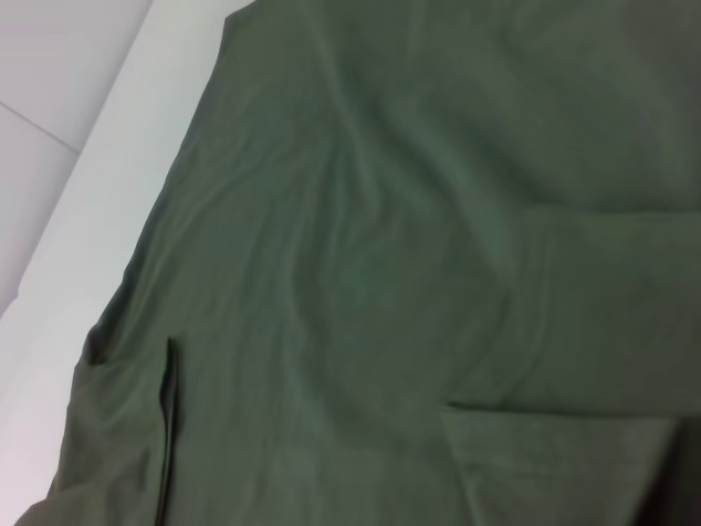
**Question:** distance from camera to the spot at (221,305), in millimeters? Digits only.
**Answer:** 432

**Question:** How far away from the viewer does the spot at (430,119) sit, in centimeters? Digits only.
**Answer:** 37.5

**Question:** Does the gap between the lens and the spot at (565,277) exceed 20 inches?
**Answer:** No.

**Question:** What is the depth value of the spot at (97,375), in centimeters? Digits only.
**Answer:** 47.3

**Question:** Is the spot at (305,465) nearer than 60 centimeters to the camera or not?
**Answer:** Yes.

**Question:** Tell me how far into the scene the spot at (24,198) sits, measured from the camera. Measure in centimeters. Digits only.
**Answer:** 86.7

